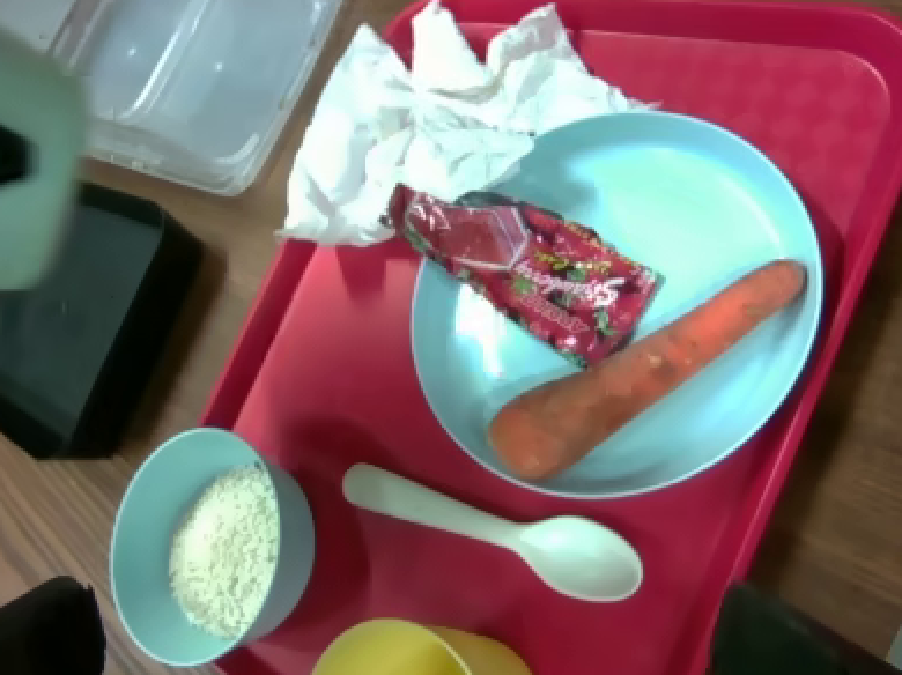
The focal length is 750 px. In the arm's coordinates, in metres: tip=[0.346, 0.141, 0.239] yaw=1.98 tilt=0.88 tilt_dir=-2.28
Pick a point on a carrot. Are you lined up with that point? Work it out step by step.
Carrot: at (551, 426)
Spot straight below the gripper: (690, 612)
Error right in the picture ≈ -0.042 m
Error up in the picture ≈ 0.073 m
Picture right, in the arm's axes = (cos(yaw), sin(yaw)) = (cos(1.98), sin(1.98)) = (-0.398, 0.917)
Picture up, in the arm's axes = (-sin(yaw), cos(yaw)) = (-0.917, -0.398)
Move = error right × picture right + error up × picture up = -0.042 × (-0.398, 0.917) + 0.073 × (-0.917, -0.398) = (-0.050, -0.068) m
Target = tip + move = (0.346, 0.141) + (-0.050, -0.068) = (0.296, 0.073) m
Length of the move = √((-0.050)² + (-0.068)²) = 0.084 m
Lined up (within 0.02 m)? 0.084 ≥ 0.02, so no
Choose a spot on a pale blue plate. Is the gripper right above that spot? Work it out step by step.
Pale blue plate: at (678, 193)
Spot straight below the gripper: (690, 612)
Error right in the picture ≈ 0.016 m
Error up in the picture ≈ 0.185 m
Picture right, in the arm's axes = (cos(yaw), sin(yaw)) = (cos(1.98), sin(1.98)) = (-0.398, 0.917)
Picture up, in the arm's axes = (-sin(yaw), cos(yaw)) = (-0.917, -0.398)
Move = error right × picture right + error up × picture up = 0.016 × (-0.398, 0.917) + 0.185 × (-0.917, -0.398) = (-0.176, -0.059) m
Target = tip + move = (0.346, 0.141) + (-0.176, -0.059) = (0.170, 0.082) m
Length of the move = √((-0.176)² + (-0.059)²) = 0.186 m
Lined up (within 0.02 m)? 0.186 ≥ 0.02, so no
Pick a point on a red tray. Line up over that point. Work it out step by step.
Red tray: at (808, 75)
Spot straight below the gripper: (690, 612)
Error right in the picture ≈ 0.077 m
Error up in the picture ≈ 0.231 m
Picture right, in the arm's axes = (cos(yaw), sin(yaw)) = (cos(1.98), sin(1.98)) = (-0.398, 0.917)
Picture up, in the arm's axes = (-sin(yaw), cos(yaw)) = (-0.917, -0.398)
Move = error right × picture right + error up × picture up = 0.077 × (-0.398, 0.917) + 0.231 × (-0.917, -0.398) = (-0.242, -0.021) m
Target = tip + move = (0.346, 0.141) + (-0.242, -0.021) = (0.104, 0.120) m
Length of the move = √((-0.242)² + (-0.021)²) = 0.243 m
Already lined up (within 0.02 m)? 0.243 ≥ 0.02, so no
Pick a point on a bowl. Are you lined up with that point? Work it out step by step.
Bowl: at (202, 451)
Spot straight below the gripper: (690, 612)
Error right in the picture ≈ -0.245 m
Error up in the picture ≈ 0.082 m
Picture right, in the arm's axes = (cos(yaw), sin(yaw)) = (cos(1.98), sin(1.98)) = (-0.398, 0.917)
Picture up, in the arm's axes = (-sin(yaw), cos(yaw)) = (-0.917, -0.398)
Move = error right × picture right + error up × picture up = -0.245 × (-0.398, 0.917) + 0.082 × (-0.917, -0.398) = (0.022, -0.257) m
Target = tip + move = (0.346, 0.141) + (0.022, -0.257) = (0.368, -0.116) m
Length of the move = √(0.022² + (-0.257)²) = 0.258 m
Lined up (within 0.02 m)? 0.258 ≥ 0.02, so no
